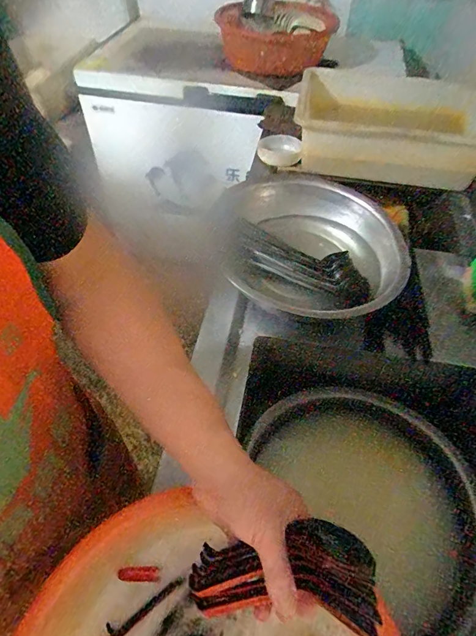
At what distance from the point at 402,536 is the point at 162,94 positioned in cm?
135.1

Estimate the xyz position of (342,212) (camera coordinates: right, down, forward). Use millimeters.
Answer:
(226, -228, 825)

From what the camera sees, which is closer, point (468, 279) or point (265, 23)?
point (468, 279)

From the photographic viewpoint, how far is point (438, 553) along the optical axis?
2.175ft

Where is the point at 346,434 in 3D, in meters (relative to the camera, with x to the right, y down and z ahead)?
(0.215, 0.229, 0.756)

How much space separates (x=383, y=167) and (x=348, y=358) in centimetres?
53.2

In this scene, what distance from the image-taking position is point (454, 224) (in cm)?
90.5

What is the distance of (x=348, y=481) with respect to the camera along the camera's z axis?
75.1 centimetres

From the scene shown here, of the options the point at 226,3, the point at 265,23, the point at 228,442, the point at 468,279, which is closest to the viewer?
the point at 228,442

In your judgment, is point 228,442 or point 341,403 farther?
point 341,403

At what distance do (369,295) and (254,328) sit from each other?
0.21 m

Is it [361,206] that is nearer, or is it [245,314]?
[245,314]

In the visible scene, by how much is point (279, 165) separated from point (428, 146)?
1.161 ft

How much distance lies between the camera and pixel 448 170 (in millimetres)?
880

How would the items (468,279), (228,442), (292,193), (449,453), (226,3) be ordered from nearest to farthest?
(228,442)
(449,453)
(468,279)
(292,193)
(226,3)

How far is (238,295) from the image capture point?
716mm

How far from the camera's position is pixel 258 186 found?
83.5cm

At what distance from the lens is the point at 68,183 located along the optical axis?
293mm

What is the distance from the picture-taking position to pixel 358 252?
2.623ft

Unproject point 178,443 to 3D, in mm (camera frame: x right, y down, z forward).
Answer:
(-56, 118, 360)

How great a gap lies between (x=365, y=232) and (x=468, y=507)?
1.784ft

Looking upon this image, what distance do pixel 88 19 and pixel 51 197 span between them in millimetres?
1682

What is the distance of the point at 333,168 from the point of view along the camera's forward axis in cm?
101.2
